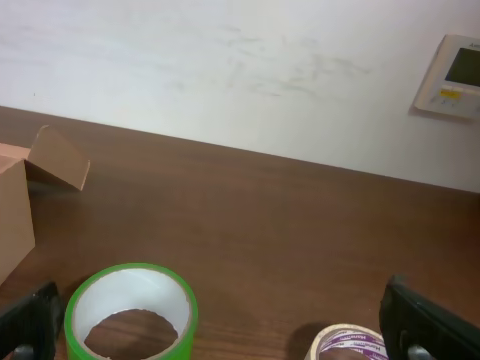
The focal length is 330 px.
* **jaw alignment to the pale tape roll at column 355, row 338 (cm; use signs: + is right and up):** 11.3, -16.5
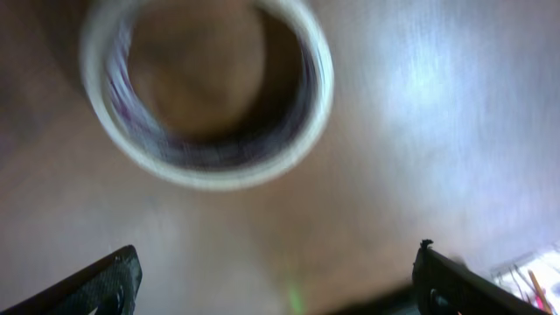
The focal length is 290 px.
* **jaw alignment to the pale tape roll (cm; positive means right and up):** -2.9, 0.5
